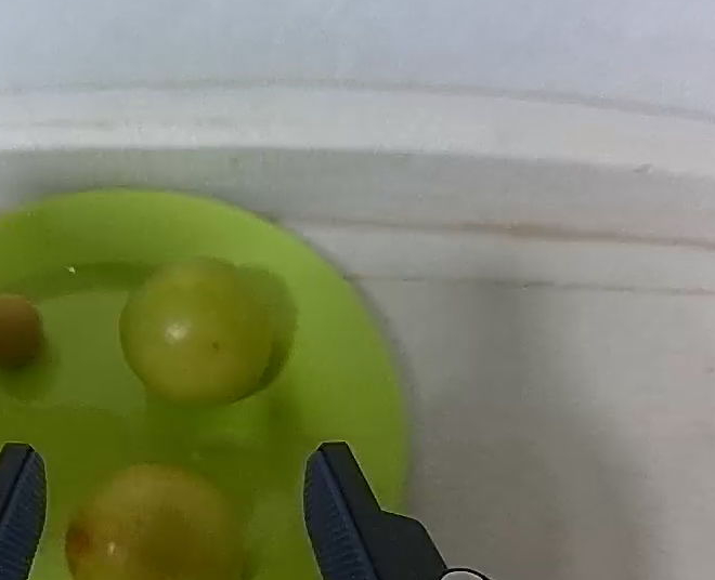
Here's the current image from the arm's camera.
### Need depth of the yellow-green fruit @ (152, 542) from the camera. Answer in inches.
6.0

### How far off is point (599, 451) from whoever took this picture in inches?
9.2

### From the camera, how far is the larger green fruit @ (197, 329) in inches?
7.8

